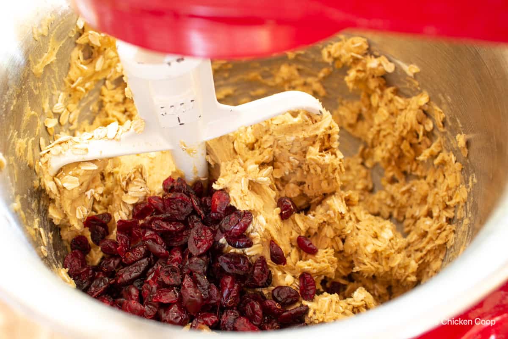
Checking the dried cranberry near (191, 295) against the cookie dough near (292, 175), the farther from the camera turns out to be the cookie dough.
